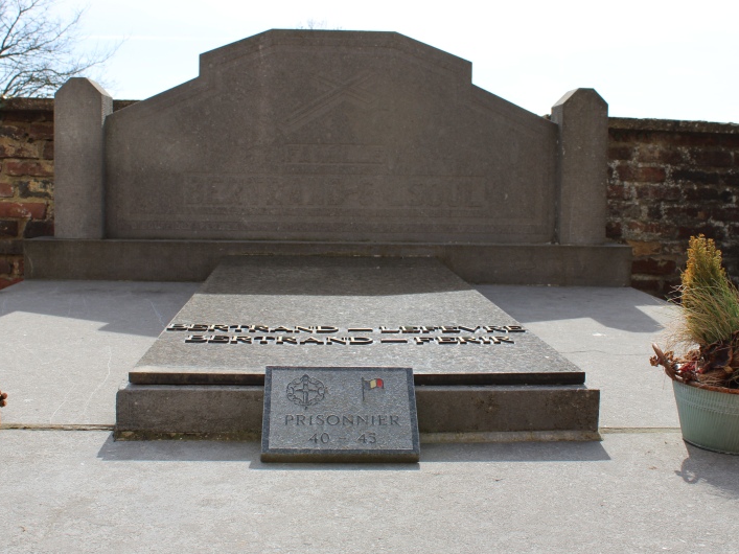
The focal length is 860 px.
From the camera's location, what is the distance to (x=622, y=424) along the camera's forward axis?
10.3ft

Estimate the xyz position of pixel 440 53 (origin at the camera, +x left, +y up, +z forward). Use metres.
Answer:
(-0.53, 1.66, 6.39)

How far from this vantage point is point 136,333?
4.36 meters

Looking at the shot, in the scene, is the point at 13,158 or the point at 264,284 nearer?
the point at 264,284

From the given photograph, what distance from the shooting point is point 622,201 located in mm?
7563

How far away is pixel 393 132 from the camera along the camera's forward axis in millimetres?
6354

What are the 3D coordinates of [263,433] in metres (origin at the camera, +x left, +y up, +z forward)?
(0.34, -0.50, 2.77)

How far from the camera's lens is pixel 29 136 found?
695 centimetres

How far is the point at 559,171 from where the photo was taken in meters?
6.44

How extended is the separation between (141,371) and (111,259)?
333 centimetres

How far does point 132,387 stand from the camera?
297 centimetres

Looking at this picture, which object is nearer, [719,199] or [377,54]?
[377,54]

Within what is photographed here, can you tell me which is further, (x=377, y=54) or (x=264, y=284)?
(x=377, y=54)

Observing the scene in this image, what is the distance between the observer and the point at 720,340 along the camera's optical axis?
287 cm

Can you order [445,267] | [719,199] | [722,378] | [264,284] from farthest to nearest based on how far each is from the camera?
1. [719,199]
2. [445,267]
3. [264,284]
4. [722,378]

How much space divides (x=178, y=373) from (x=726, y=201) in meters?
6.16

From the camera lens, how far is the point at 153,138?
6.30 m

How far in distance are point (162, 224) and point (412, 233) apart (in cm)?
184

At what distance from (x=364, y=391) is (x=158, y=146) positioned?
154 inches

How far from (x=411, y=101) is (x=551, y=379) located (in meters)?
3.70

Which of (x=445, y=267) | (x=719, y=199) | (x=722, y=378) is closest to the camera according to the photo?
(x=722, y=378)

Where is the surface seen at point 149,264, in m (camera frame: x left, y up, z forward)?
(1.55, 0.09, 6.10)

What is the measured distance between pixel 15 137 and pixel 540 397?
5441 millimetres
